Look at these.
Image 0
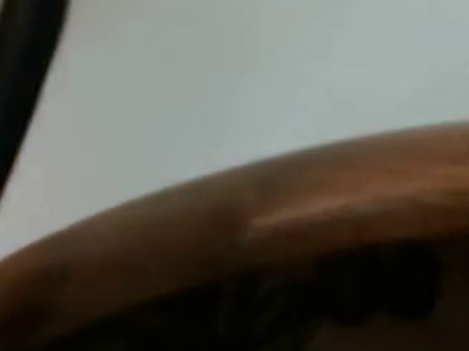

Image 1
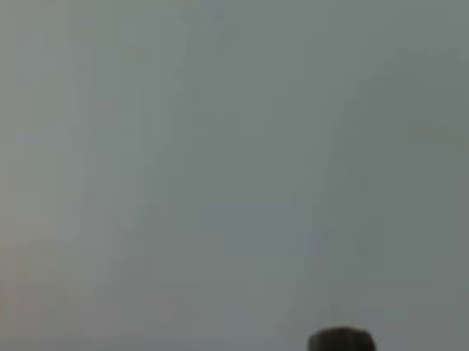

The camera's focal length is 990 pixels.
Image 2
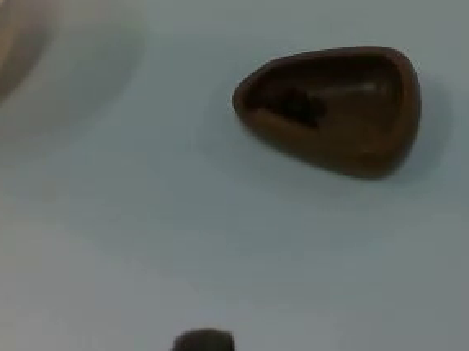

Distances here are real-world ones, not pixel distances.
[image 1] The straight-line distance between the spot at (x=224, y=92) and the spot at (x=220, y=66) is 0.7 inches.
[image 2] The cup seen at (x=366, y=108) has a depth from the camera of 19.9 inches.
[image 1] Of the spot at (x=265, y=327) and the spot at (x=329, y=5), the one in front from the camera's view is the spot at (x=265, y=327).
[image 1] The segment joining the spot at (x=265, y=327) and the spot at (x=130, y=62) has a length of 7.3 inches.
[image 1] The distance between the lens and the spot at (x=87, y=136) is 22.4 inches.
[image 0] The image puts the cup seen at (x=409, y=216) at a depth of 3.6 inches.
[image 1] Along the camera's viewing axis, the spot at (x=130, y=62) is 23.3 inches out.
